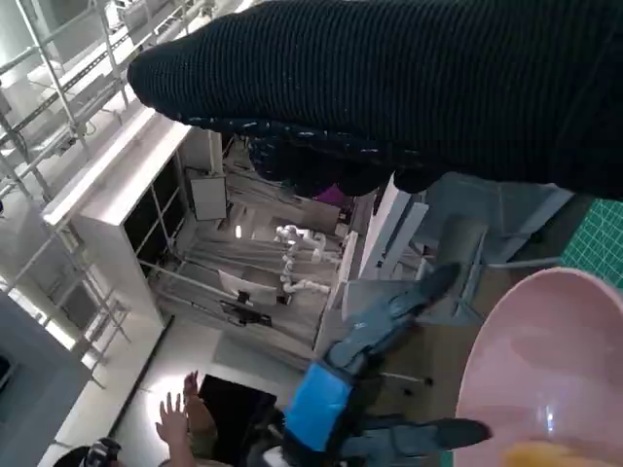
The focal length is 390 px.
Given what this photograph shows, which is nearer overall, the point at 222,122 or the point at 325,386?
the point at 222,122

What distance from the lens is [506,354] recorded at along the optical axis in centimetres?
32.1

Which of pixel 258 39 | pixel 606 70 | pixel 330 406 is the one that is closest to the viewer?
pixel 606 70

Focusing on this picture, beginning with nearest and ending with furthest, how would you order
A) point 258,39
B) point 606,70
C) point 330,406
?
1. point 606,70
2. point 258,39
3. point 330,406

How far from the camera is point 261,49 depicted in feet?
0.368

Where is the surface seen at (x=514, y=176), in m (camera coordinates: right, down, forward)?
(0.055, -0.015, 0.105)

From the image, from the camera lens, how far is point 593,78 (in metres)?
0.083

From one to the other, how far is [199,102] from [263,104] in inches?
0.91

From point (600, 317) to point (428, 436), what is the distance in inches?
5.28

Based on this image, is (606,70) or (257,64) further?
(257,64)

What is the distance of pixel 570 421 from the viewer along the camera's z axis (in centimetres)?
28.3

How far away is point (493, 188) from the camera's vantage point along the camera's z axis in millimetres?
1676

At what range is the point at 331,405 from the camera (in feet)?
0.816

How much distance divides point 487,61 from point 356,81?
32mm

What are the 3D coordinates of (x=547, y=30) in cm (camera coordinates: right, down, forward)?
(5.3, -4.5, 8.6)

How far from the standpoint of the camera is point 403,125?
0.106 m

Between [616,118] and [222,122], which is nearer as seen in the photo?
[616,118]

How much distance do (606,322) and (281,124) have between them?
252mm

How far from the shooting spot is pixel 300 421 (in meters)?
0.255

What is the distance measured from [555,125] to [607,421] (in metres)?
0.266

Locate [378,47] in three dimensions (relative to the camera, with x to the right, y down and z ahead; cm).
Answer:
(1.8, -4.8, 10.1)

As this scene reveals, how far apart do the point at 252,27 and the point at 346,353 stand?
20.4 cm

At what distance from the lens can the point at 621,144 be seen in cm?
8.5
